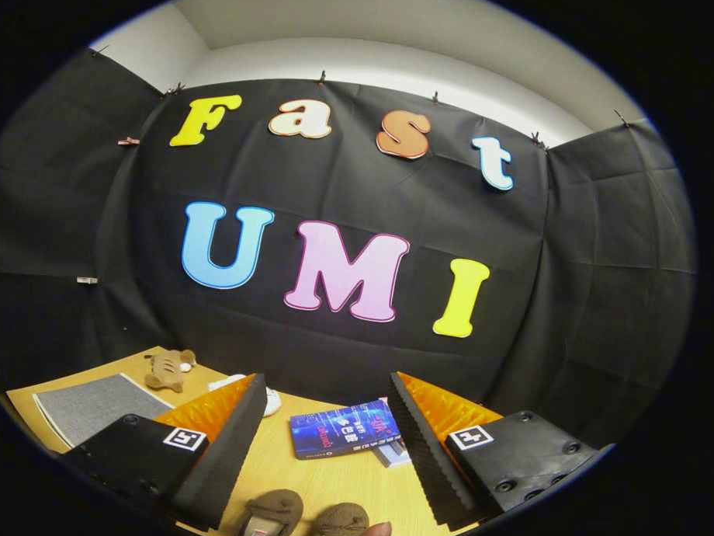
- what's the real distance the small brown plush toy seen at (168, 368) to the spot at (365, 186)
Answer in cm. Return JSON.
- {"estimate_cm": 91.6}
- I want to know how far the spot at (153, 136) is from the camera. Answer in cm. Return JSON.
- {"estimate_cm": 73.7}
